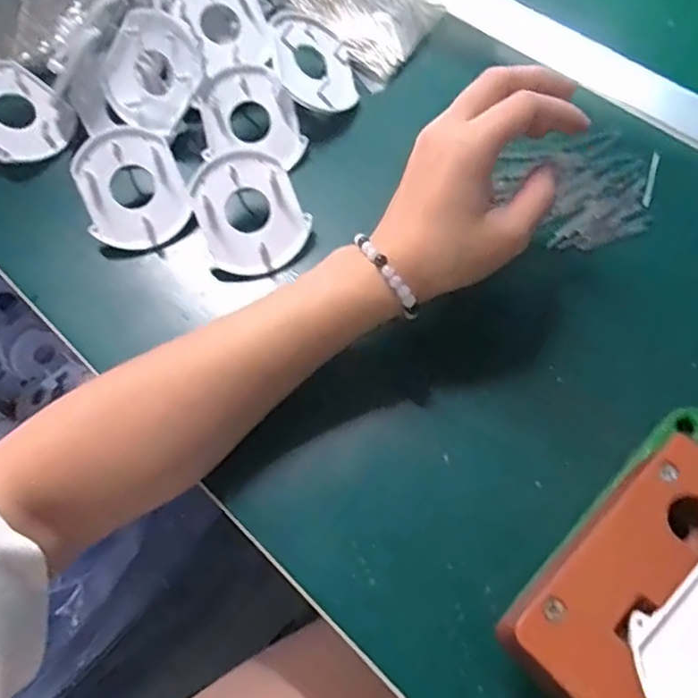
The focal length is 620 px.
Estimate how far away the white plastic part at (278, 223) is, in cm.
36.0
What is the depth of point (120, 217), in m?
0.365
